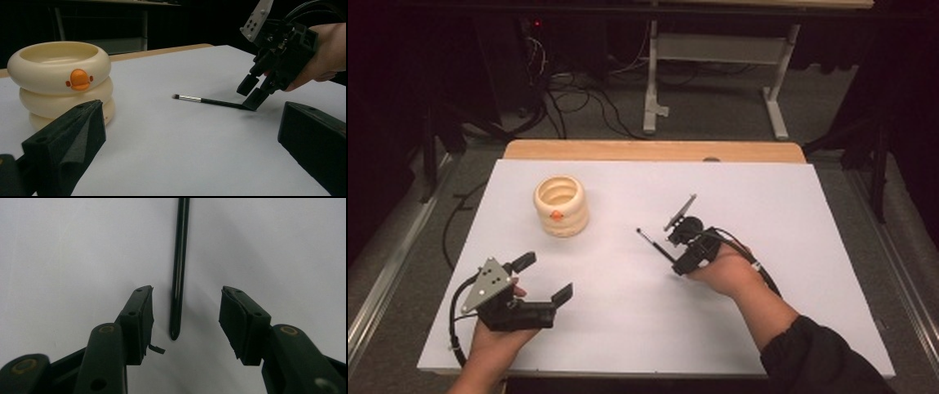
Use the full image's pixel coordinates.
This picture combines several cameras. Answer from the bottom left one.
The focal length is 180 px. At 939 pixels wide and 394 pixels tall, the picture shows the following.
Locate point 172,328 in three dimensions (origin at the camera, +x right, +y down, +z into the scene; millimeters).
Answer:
(0, 22, 119)

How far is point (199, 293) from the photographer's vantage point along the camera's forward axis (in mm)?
121

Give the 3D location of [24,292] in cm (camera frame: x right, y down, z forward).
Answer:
(-9.9, -0.2, 11.7)

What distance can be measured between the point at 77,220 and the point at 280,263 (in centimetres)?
14.0

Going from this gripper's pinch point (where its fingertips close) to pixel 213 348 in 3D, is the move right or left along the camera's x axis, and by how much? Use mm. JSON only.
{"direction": "right", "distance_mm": 20}

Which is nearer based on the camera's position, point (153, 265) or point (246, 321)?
point (246, 321)

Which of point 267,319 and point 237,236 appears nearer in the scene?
point 267,319

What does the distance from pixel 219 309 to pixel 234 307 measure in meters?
0.04

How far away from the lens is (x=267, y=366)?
0.07 metres

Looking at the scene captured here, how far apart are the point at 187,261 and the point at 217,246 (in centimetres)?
2.3

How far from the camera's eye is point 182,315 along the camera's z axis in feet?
0.40

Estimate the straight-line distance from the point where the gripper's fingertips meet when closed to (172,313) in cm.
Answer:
1.2

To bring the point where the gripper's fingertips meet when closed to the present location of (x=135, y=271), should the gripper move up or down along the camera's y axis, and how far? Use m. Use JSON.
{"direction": "up", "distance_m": 0.023}

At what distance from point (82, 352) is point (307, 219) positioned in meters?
0.16

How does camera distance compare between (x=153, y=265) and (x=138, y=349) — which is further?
(x=153, y=265)

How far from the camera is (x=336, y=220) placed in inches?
4.84

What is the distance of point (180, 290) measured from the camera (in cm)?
11.7

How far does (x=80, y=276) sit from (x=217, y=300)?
94mm

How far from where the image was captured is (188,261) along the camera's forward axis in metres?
0.12

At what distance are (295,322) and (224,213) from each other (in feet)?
0.30

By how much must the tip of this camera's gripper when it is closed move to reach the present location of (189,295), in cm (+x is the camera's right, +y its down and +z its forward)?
(0.3, -0.7, 0.9)

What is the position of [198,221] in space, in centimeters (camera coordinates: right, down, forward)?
(1.8, -5.0, 11.9)

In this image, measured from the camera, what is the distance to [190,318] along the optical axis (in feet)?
0.40

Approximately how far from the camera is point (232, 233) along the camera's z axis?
0.396ft

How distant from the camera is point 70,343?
0.392ft
